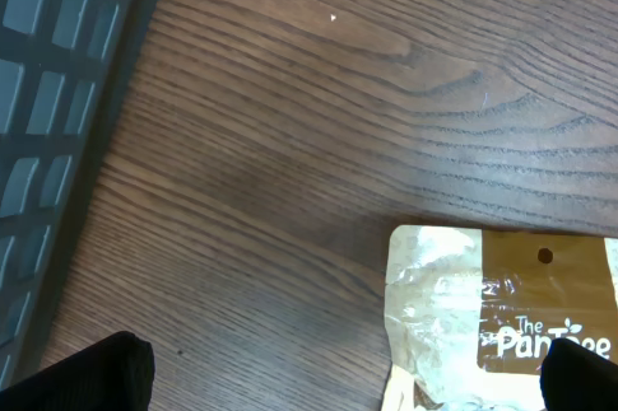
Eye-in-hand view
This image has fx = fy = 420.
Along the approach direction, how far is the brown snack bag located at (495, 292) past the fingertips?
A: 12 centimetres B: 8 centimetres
B

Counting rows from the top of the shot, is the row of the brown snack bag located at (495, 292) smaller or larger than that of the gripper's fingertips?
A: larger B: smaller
B

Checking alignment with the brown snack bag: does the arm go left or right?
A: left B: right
B

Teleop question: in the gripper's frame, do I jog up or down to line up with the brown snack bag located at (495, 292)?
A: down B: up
A

